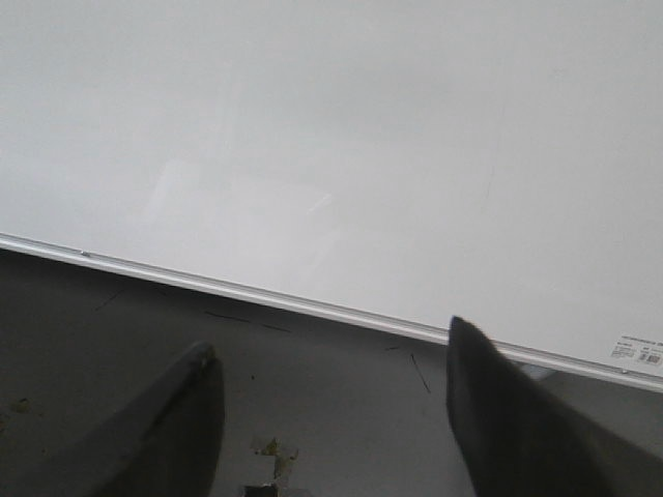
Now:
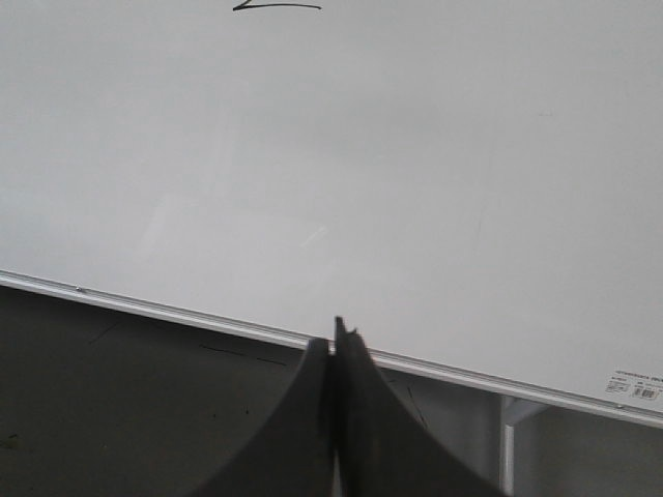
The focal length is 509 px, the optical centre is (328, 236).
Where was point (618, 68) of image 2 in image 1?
[638, 23]
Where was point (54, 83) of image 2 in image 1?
[51, 40]
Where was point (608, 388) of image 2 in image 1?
[614, 354]
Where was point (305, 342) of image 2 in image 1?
[307, 306]
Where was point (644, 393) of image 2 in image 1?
[650, 359]
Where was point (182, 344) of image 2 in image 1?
[188, 310]
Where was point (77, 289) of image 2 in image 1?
[81, 253]
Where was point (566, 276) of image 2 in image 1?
[575, 241]
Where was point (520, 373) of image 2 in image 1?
[525, 338]
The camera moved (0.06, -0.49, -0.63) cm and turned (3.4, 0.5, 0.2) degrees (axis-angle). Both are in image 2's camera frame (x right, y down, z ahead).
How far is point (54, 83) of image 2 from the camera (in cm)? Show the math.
Match in image 1: (51, 40)
Lens distortion: small
Without the rotation = (51, 40) rotated by (-3.4, -0.5, -0.2) degrees = (50, 74)
Shift in y = 74 - 83 = -9 px, too small to triangulate
Estimated depth ≈ 40.6 cm
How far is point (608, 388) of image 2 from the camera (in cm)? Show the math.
Match in image 1: (614, 354)
Lens distortion: small
Without the rotation = (614, 354) rotated by (-3.4, -0.5, -0.2) degrees = (613, 385)
Shift in x = 613 - 608 = 5 px, too small to triangulate
Estimated depth ≈ 45.8 cm
